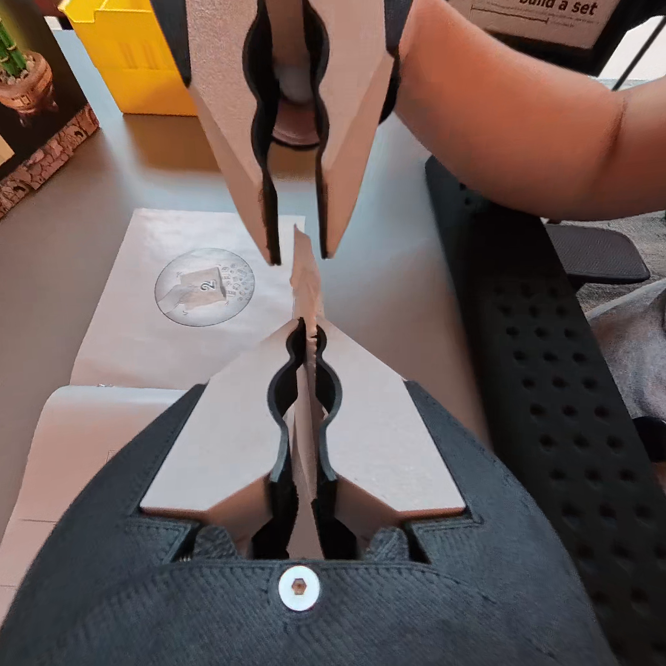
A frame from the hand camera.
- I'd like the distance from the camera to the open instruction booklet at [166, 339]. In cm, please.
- 27.5 cm
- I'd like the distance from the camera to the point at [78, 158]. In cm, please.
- 38.2 cm
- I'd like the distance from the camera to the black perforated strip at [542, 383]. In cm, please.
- 26.1 cm
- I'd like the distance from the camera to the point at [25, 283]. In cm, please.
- 29.2 cm
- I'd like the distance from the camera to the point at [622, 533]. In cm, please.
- 21.4 cm
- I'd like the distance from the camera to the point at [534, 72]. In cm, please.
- 24.8 cm
